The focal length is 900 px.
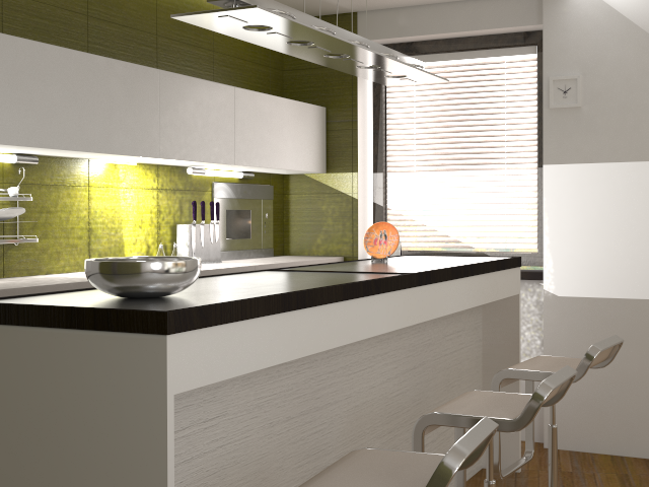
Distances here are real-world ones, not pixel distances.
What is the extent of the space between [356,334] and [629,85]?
2752 millimetres

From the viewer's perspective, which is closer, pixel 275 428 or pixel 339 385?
pixel 275 428

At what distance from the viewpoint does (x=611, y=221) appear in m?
4.95

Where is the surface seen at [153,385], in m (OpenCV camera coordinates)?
(-0.39, 0.33, 2.12)

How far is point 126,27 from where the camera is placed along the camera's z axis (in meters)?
4.68

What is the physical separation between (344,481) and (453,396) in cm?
239

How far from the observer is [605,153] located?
16.2ft

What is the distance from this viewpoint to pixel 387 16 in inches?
224

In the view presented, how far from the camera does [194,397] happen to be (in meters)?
2.53

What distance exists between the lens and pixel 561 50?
5.05 meters

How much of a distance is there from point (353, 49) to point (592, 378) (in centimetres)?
263

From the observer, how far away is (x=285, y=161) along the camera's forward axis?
17.9ft

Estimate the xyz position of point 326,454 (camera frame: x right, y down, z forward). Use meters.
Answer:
(0.01, 0.75, 3.22)

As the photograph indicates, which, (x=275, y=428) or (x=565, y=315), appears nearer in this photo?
(x=275, y=428)

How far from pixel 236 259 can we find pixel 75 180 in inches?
55.6

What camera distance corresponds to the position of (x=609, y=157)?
4944mm

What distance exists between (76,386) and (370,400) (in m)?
1.56

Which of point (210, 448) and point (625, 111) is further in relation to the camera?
point (625, 111)

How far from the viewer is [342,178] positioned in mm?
5866

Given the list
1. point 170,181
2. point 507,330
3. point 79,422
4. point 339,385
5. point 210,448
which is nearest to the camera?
point 79,422

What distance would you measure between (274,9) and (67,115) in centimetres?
133

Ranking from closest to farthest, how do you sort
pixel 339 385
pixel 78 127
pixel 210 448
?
pixel 210 448 → pixel 339 385 → pixel 78 127

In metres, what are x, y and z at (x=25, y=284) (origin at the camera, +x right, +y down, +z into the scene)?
(-1.17, 0.16, 3.64)
